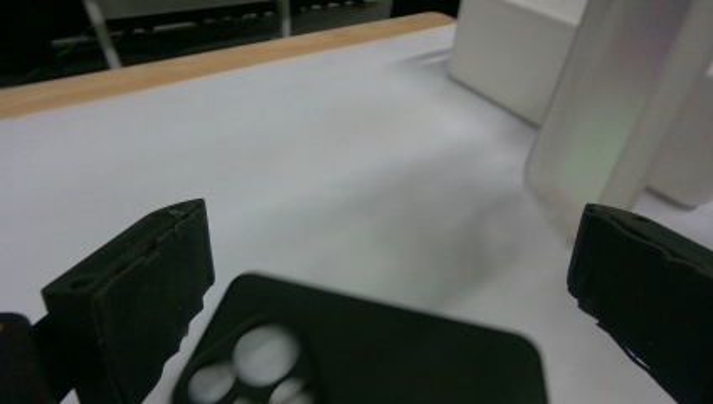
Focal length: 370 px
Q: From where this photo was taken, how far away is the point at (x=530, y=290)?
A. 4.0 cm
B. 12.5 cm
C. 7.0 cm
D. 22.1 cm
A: D
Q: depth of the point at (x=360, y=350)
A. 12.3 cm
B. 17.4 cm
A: B
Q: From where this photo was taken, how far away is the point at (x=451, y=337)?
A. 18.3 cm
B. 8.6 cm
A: A
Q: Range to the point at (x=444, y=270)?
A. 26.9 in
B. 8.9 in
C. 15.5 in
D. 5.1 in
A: B
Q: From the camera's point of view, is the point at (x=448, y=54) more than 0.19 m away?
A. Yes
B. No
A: A
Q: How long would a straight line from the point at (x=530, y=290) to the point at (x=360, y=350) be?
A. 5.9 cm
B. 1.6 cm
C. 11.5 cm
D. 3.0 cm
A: C
